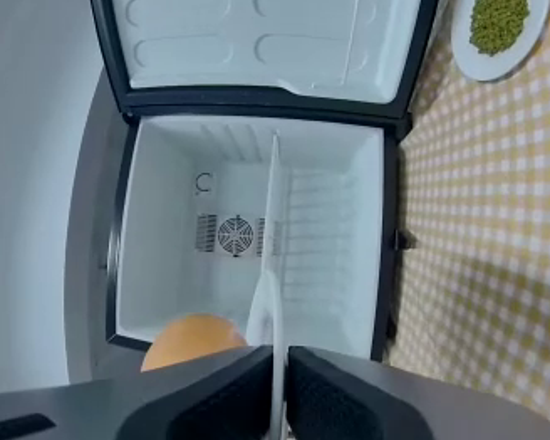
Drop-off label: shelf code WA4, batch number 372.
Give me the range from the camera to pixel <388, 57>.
It's roughly 283 mm from the lens.

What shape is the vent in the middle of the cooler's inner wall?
The vent is round, with slots arranged in a circle.

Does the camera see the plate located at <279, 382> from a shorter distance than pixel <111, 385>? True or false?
False

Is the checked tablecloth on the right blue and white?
No, the checked tablecloth is yellow and white.

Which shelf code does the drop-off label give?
The label gives shelf code WA4.

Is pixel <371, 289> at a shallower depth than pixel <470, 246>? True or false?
False

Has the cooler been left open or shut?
The cooler is open, with its lid swung back.

